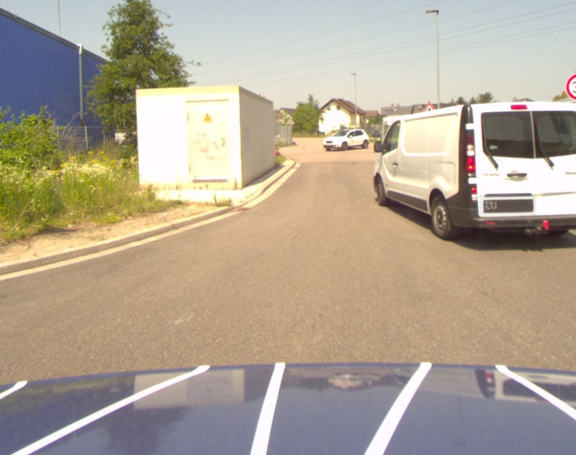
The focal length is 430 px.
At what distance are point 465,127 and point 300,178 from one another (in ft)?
36.3

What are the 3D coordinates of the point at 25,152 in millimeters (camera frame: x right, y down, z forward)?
(-8063, -2319, 12854)

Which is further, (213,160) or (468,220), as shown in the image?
(213,160)

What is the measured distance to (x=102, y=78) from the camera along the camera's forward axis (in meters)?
22.9

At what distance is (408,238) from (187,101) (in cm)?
740

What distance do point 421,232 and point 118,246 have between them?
198 inches

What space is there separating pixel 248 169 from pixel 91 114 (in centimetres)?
1804

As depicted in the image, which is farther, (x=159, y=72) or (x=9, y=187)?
(x=159, y=72)

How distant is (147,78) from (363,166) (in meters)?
12.6

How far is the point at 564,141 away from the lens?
20.1ft

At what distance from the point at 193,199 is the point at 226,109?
2605 mm

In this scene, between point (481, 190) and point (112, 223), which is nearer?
point (481, 190)

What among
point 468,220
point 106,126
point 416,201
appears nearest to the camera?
point 468,220

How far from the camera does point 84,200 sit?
28.6ft

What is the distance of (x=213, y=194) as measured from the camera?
9.78m

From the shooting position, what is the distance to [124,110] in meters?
22.4

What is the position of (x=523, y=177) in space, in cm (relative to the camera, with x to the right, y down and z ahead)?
(268, -58, 493)

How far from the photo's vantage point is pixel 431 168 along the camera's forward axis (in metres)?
6.45

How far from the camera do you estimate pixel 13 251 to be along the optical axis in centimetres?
669

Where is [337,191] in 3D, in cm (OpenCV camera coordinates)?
(144, -110, 1272)

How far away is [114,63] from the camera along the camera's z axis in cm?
2313

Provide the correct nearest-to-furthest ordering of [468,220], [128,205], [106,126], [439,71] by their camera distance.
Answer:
[468,220] → [128,205] → [439,71] → [106,126]

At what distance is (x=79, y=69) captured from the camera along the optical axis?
79.7 feet
